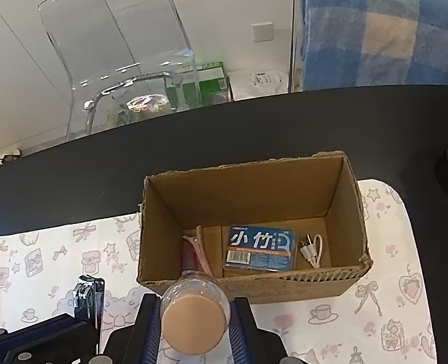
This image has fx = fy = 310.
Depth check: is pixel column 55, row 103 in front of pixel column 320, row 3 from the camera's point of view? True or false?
False.
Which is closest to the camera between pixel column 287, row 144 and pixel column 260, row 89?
Pixel column 287, row 144.
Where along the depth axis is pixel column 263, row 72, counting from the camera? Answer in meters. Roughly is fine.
1.4 meters.
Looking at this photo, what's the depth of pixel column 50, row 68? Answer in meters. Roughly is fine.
1.2 meters.
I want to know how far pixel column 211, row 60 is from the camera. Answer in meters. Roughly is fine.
1.3 meters.
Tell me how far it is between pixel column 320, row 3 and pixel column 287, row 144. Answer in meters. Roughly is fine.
0.3 meters.
